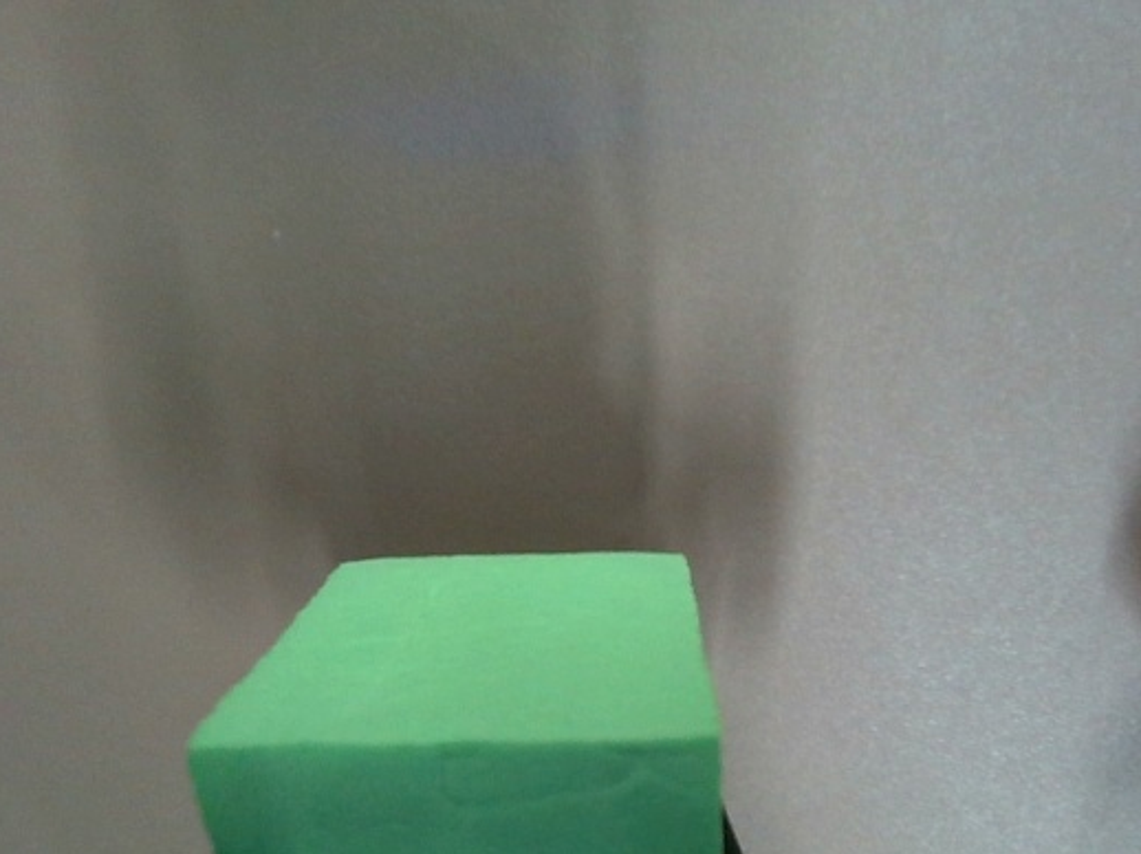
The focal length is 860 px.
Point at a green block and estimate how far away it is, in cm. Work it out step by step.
Pixel: (457, 782)
Edge pixels: (203, 805), (719, 805)
Span in pixels = 719 - 203 = 516 px
Physical span ≈ 5.8 cm
Depth = focal length · physical span / span in pixels = 860 · 5.8 / 516 = 9.7 cm
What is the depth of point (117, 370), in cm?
19.3
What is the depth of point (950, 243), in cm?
15.6
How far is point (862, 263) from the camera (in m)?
0.160
